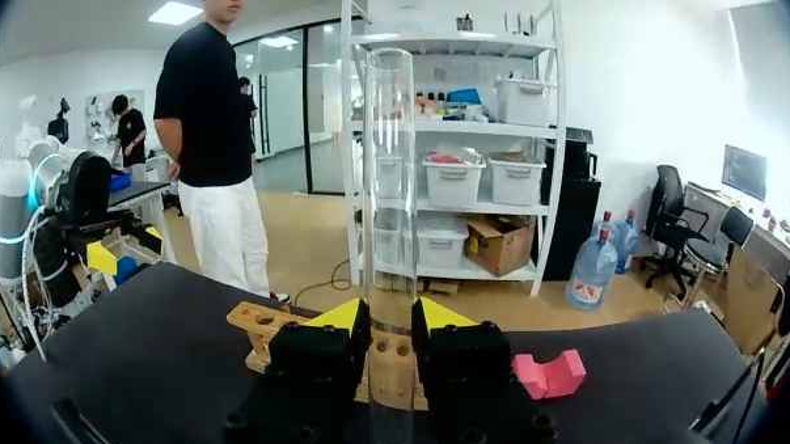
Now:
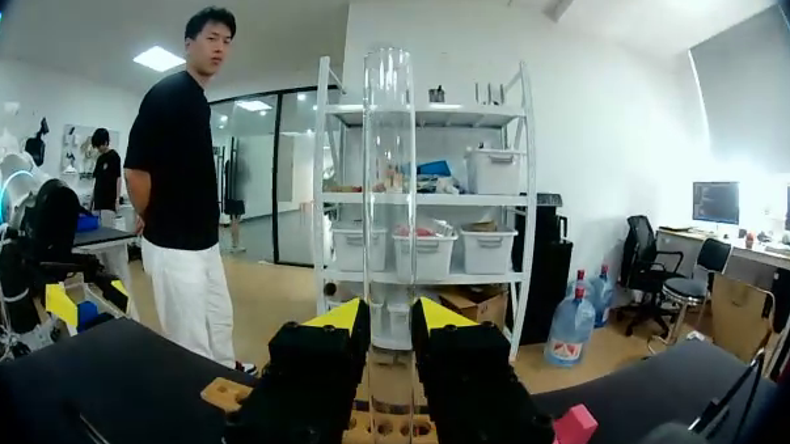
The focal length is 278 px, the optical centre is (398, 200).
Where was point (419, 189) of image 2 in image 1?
[449, 117]
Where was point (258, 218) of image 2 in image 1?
[291, 150]
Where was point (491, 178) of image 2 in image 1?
[521, 108]
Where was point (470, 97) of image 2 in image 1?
[500, 26]
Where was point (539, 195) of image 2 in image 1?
[568, 130]
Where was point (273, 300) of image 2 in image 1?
[306, 229]
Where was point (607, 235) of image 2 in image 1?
[636, 179]
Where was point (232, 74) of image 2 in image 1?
[253, 15]
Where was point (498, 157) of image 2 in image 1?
[528, 88]
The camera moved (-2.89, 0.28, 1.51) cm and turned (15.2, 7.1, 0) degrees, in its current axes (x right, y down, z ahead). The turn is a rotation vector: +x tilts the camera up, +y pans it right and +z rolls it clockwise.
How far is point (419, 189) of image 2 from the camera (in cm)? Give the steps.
In image 1: (449, 117)
Lens distortion: small
Without the rotation = (449, 117) rotated by (-15.2, -7.1, 0) degrees = (412, 194)
Shift in x = 412 - 419 = -7 px, too small to triangulate
Depth by eye ~ 152.9 cm
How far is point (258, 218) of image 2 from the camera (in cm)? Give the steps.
In image 1: (291, 150)
Lens distortion: too large to triangulate
Depth by eye ~ 351.2 cm
